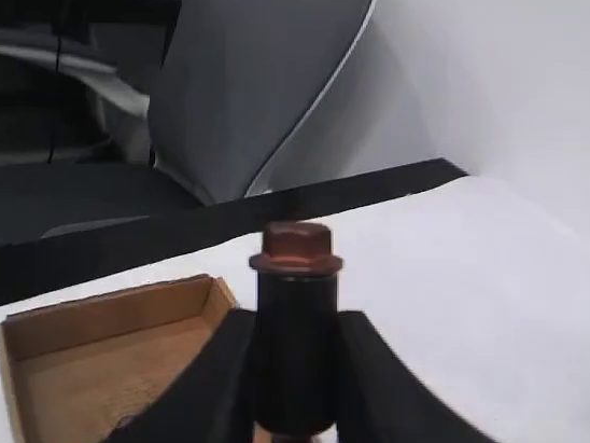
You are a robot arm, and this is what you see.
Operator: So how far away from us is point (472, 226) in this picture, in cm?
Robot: Close to 65.6 centimetres.
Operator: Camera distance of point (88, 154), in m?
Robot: Approximately 1.711 metres.
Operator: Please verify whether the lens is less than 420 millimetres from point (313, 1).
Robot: No
